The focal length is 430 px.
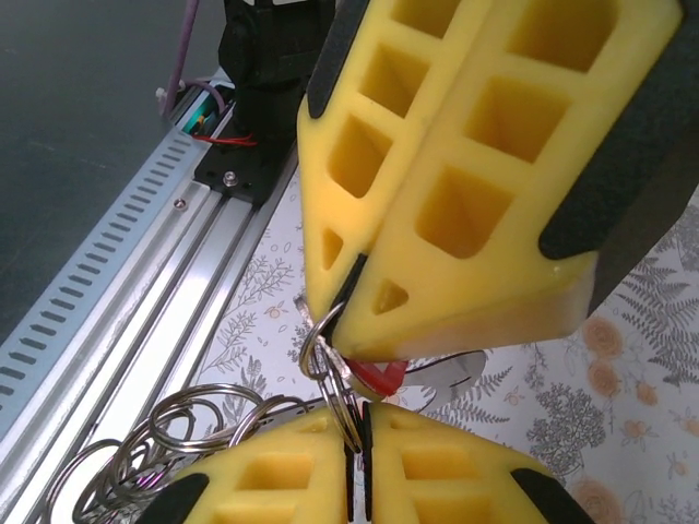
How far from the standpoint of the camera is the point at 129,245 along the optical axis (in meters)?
0.353

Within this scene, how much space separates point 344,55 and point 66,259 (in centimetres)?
35.5

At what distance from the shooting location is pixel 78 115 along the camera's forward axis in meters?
0.414

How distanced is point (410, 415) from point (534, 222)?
0.049 m

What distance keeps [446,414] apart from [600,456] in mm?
126

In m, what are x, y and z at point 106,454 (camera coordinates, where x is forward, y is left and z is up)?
(0.274, 0.160, -0.126)

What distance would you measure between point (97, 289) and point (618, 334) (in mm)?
451

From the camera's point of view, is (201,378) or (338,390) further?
(201,378)

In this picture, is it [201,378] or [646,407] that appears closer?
[201,378]

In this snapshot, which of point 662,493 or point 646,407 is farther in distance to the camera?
point 646,407

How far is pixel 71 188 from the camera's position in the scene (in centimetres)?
37.1

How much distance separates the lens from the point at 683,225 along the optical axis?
483 millimetres

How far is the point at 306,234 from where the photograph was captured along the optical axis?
71 millimetres

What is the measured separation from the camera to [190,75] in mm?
472

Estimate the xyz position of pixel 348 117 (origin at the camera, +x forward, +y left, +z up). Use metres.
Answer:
(0.065, 0.001, 0.022)

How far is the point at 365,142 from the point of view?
0.224ft

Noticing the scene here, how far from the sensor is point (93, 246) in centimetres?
34.7
